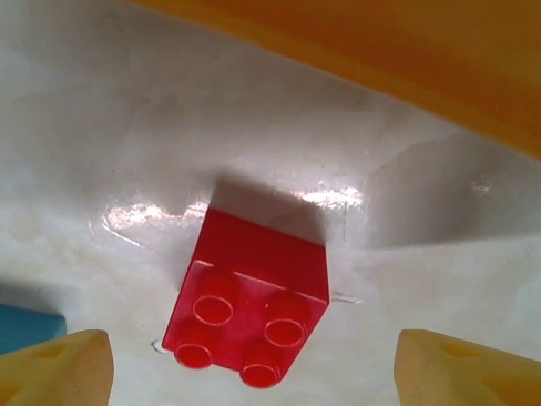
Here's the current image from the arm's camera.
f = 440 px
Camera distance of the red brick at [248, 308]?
9.8 centimeters
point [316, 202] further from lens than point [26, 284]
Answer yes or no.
No
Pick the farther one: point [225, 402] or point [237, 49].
Point [225, 402]
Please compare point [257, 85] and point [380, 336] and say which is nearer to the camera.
Point [257, 85]
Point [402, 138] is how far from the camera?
9.5 centimeters
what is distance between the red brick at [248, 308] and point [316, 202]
2.9 centimeters
